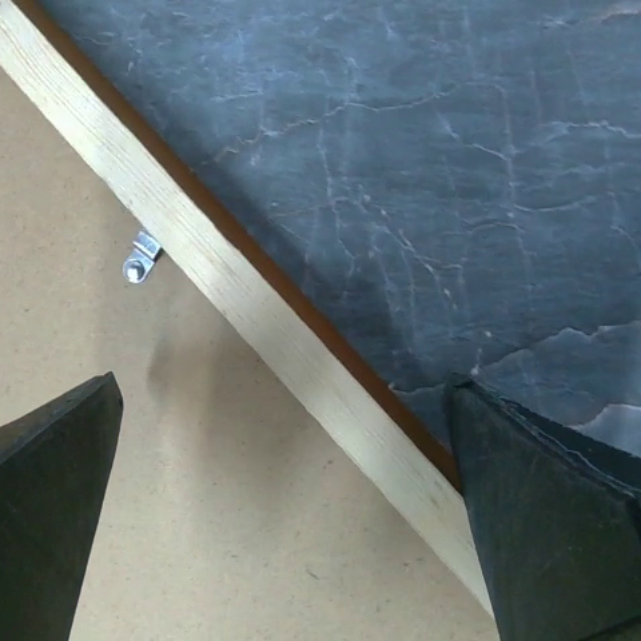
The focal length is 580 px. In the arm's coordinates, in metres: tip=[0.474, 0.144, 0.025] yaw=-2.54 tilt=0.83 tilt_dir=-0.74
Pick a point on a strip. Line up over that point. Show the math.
Strip: at (217, 254)
Where the gripper would land: (285, 383)
Gap right in the image ≈ -0.018 m
Gap up in the image ≈ 0.034 m
Image right, in the arm's axes = (cos(yaw), sin(yaw)) = (cos(-2.54), sin(-2.54)) = (-0.824, -0.566)
Image up, in the arm's axes = (-sin(yaw), cos(yaw)) = (0.566, -0.824)
Move = gap right * image right + gap up * image up = -0.018 * (-0.824, -0.566) + 0.034 * (0.566, -0.824) = (0.034, -0.018) m
New position = tip + move = (0.474, 0.144) + (0.034, -0.018) = (0.508, 0.126) m
Length of the move = sqrt(0.034^2 + (-0.018)^2) = 0.038 m
Lined up to begin with (within 0.02 m)? 0.038 >= 0.02, so no
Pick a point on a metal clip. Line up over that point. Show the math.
Metal clip: at (142, 259)
Where the gripper would land: (285, 383)
Gap right in the image ≈ -0.045 m
Gap up in the image ≈ 0.033 m
Image right, in the arm's axes = (cos(yaw), sin(yaw)) = (cos(-2.54), sin(-2.54)) = (-0.824, -0.566)
Image up, in the arm's axes = (-sin(yaw), cos(yaw)) = (0.566, -0.824)
Move = gap right * image right + gap up * image up = -0.045 * (-0.824, -0.566) + 0.033 * (0.566, -0.824) = (0.056, -0.002) m
New position = tip + move = (0.474, 0.144) + (0.056, -0.002) = (0.530, 0.142) m
Length of the move = sqrt(0.056^2 + (-0.002)^2) = 0.056 m
Lined up to begin with (within 0.02 m)? 0.056 >= 0.02, so no
